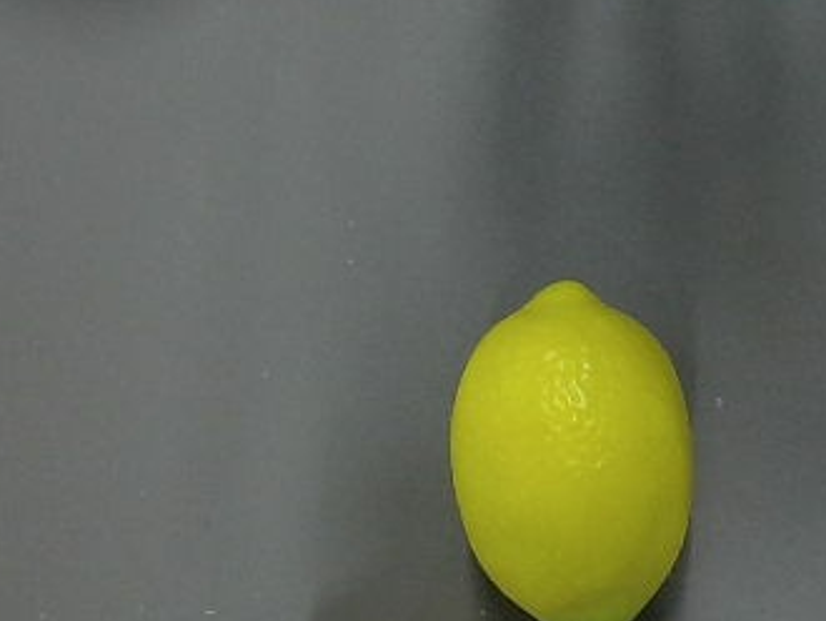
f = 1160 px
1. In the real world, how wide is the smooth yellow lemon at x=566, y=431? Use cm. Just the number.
6.9
